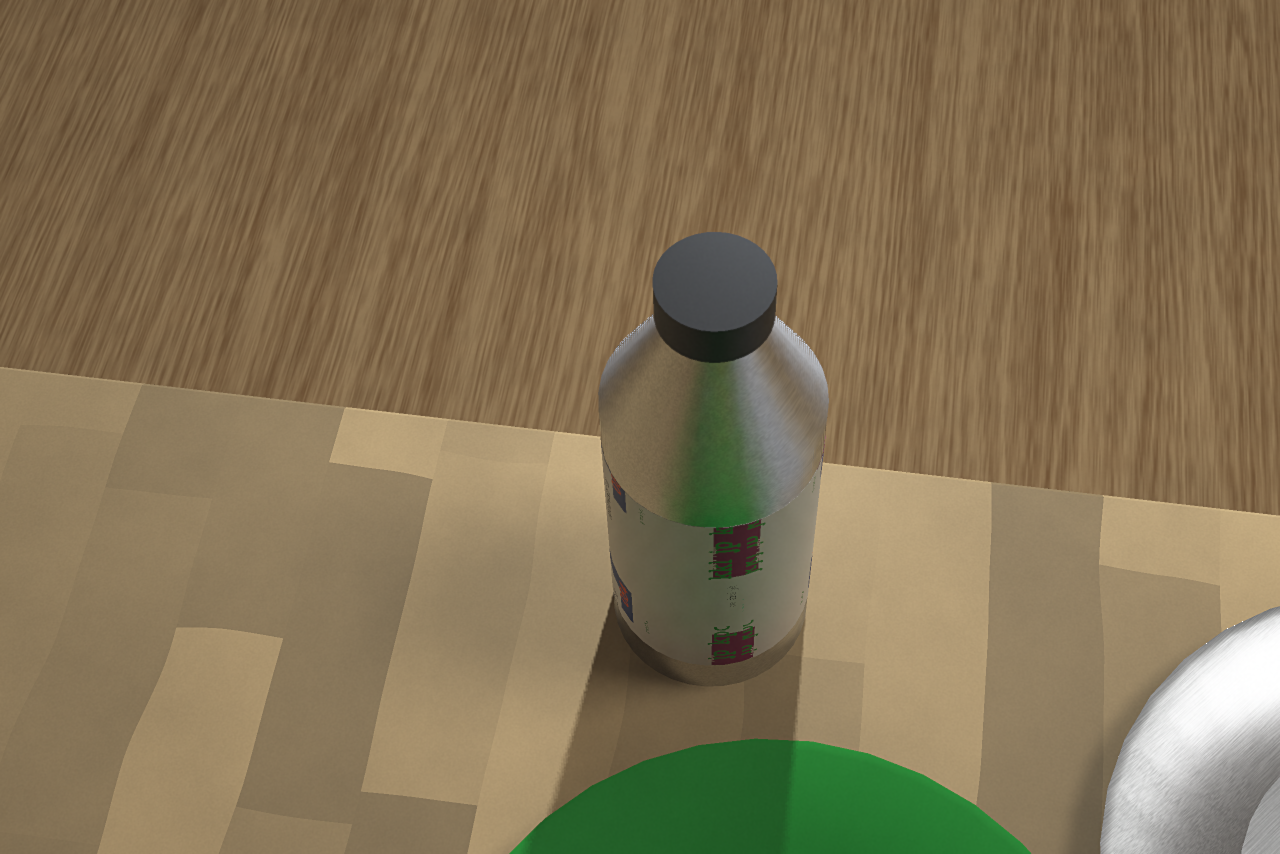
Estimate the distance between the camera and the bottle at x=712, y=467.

0.460 m

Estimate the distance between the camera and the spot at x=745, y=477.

0.463 m

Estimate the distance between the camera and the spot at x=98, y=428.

0.618 m

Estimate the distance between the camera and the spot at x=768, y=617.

0.531 m

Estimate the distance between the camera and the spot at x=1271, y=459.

1.591 m

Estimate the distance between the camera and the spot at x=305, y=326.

1.696 m

